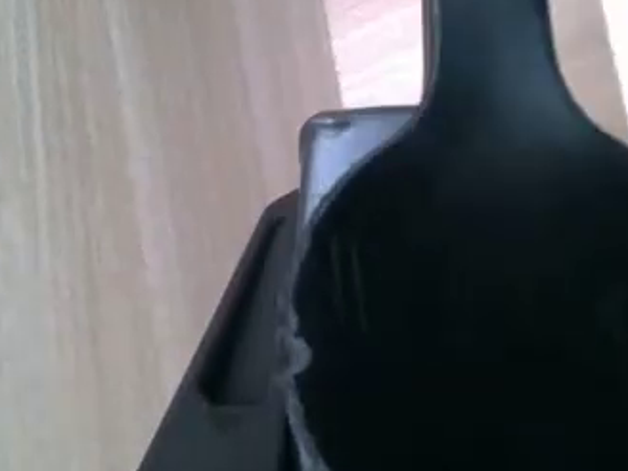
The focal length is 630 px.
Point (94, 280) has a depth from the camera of 32 centimetres.
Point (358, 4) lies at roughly 53 centimetres from the camera.
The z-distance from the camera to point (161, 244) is 36 centimetres.
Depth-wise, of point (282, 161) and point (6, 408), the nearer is point (6, 408).
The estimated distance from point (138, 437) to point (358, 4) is 39 centimetres.
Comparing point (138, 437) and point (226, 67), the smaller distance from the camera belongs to point (138, 437).
